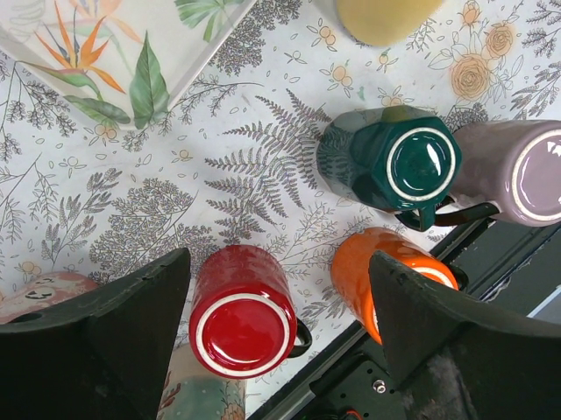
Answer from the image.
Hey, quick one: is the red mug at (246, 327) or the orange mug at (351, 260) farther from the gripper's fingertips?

orange mug

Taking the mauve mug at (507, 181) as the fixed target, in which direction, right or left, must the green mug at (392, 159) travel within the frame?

right

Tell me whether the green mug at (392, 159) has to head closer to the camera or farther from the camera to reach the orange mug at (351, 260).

farther

